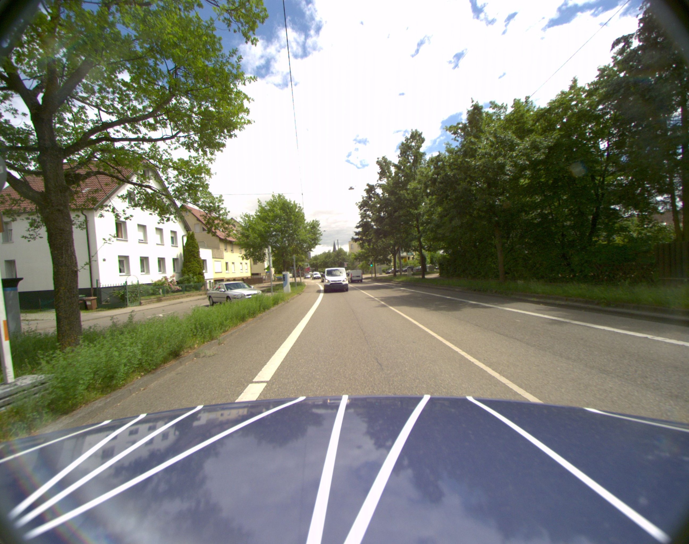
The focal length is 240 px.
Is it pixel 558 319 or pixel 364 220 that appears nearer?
pixel 558 319

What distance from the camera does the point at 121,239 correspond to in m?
20.3

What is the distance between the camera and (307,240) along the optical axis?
25914 millimetres

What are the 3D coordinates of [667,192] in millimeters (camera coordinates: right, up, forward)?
(10709, 2737, 8059)

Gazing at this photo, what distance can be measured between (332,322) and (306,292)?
13.5 metres

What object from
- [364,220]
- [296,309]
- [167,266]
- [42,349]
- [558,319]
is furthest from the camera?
[364,220]

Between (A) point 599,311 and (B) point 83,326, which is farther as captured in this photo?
(B) point 83,326

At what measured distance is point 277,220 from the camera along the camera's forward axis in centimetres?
2485

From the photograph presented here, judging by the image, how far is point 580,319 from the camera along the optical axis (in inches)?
284

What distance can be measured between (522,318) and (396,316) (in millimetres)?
3973

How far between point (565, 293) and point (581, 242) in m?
5.01

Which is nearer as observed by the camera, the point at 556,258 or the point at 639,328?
the point at 639,328

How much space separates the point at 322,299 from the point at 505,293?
9928 millimetres

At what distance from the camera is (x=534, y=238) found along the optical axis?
13.0 m

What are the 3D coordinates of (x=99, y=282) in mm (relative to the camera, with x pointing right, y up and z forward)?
(-18401, -589, 18062)

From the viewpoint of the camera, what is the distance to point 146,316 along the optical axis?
45.0ft

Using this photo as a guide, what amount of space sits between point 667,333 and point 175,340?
10.5 meters

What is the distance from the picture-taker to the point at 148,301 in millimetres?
18954

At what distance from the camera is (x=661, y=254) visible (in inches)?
355

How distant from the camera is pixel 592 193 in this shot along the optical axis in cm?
1169

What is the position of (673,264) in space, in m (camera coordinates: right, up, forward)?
(11.76, 0.37, 8.68)

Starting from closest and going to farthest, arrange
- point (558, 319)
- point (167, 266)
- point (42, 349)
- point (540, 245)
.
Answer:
point (42, 349) < point (558, 319) < point (540, 245) < point (167, 266)

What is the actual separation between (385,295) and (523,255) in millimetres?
9426
